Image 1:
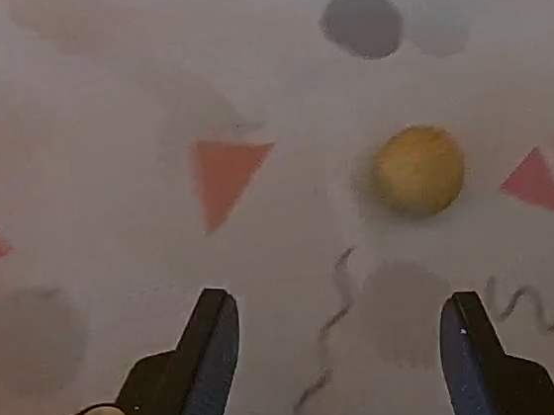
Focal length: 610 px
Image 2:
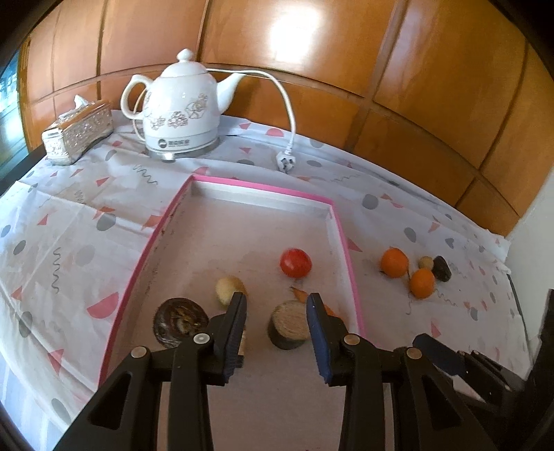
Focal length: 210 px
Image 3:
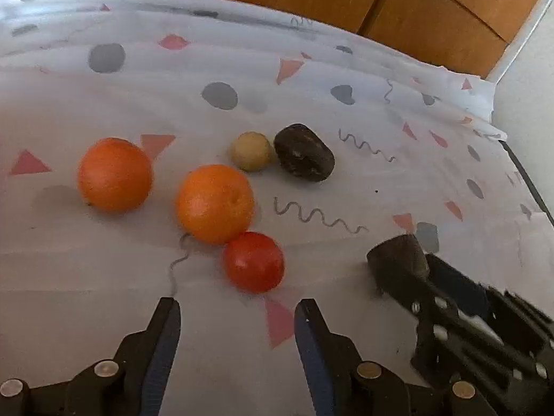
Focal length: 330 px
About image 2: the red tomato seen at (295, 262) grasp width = 0.031 m
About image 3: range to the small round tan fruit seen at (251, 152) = 0.206 m
